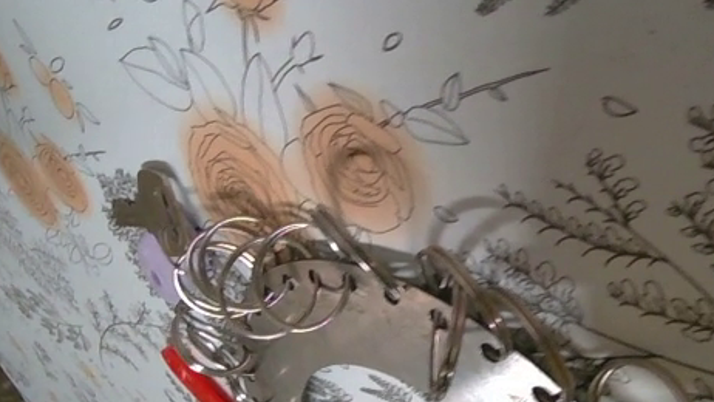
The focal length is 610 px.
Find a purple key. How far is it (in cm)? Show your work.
Location: (156, 268)
Opposite edges: (139, 241), (178, 297)
Span in the image = sqrt((178 - 139)^2 + (297 - 241)^2) = 68 px
Physical span ≈ 2.1 cm
Distance from the camera = focal length * physical span / span in the image = 610 * 2.1 / 68 = 18.8 cm
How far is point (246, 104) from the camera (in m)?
0.12
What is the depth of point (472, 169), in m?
0.10
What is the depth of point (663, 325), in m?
0.09
